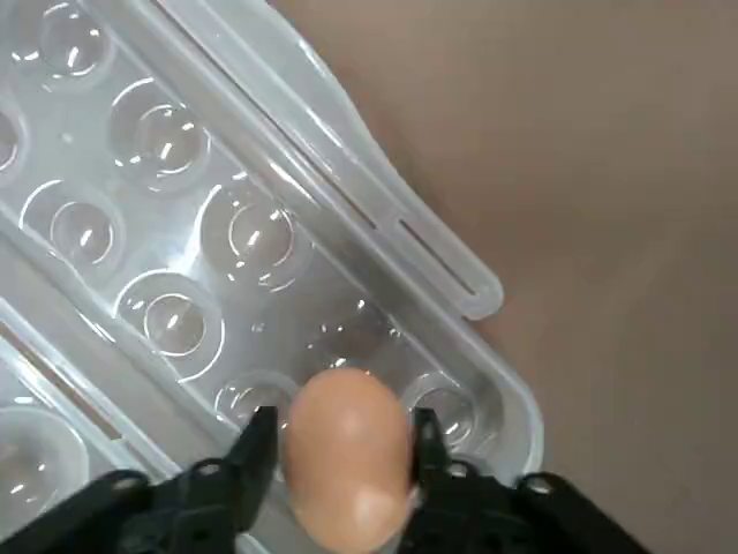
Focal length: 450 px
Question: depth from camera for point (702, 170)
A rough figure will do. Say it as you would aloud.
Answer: Sixteen centimetres.

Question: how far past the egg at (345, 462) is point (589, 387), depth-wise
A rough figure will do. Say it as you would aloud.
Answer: Four centimetres.

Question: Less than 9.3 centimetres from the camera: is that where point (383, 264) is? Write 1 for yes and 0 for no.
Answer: 0

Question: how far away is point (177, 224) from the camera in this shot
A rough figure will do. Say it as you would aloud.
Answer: Sixteen centimetres.

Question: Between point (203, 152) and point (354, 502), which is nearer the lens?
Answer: Point (354, 502).

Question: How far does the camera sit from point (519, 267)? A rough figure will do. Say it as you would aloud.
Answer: Sixteen centimetres.

